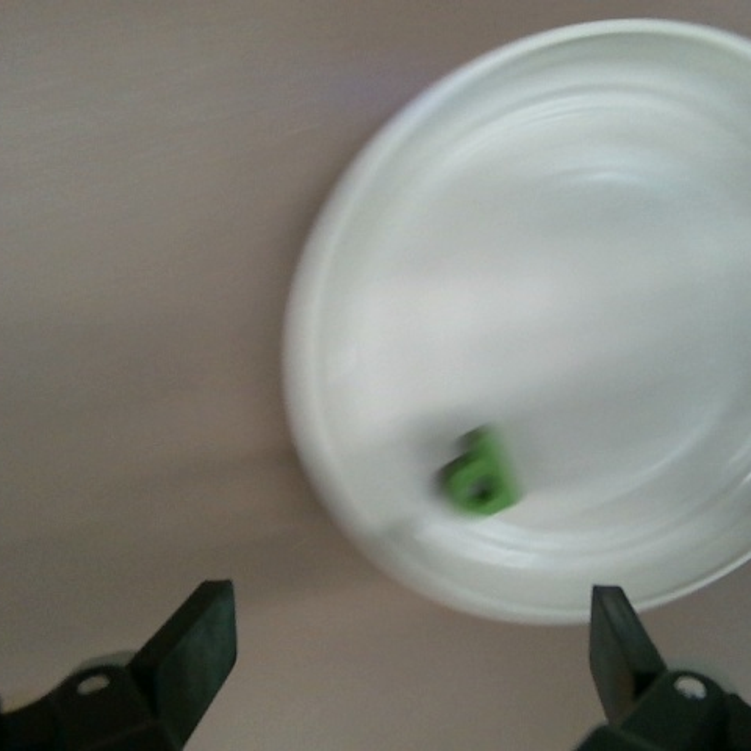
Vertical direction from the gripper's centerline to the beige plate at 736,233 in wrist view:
Up.
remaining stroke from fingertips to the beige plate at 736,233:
5.6 centimeters.
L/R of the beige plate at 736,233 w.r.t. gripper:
Right.
